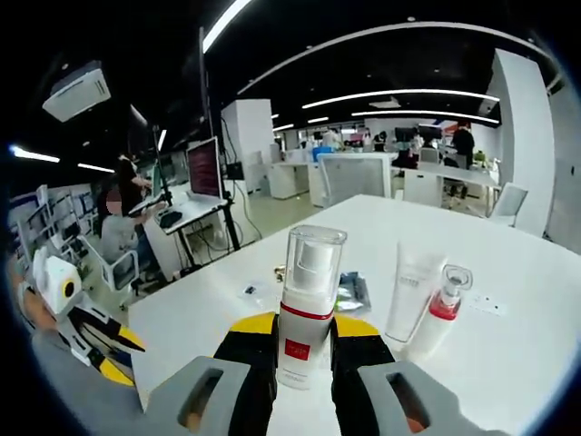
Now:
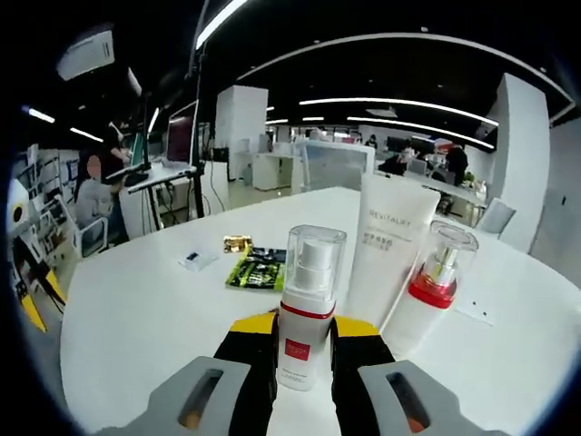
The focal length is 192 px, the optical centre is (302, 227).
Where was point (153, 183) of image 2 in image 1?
[189, 221]
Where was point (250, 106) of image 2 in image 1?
[254, 118]
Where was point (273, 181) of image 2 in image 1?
[291, 188]
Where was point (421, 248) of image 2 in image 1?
[437, 283]
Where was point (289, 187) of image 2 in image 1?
[307, 192]
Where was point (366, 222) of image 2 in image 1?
[402, 269]
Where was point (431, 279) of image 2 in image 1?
[443, 303]
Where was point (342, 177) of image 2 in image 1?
[361, 184]
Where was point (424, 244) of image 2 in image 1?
[439, 281]
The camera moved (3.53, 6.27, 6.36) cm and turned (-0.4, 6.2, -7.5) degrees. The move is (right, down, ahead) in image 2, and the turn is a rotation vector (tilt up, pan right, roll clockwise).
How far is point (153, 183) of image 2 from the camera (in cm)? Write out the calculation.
Match in image 1: (189, 221)
Lens distortion: too large to triangulate
Depth ≈ 46.0 cm
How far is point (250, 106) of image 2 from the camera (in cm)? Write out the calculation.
Match in image 1: (254, 118)
Lens distortion: too large to triangulate
Depth ≈ 387.5 cm
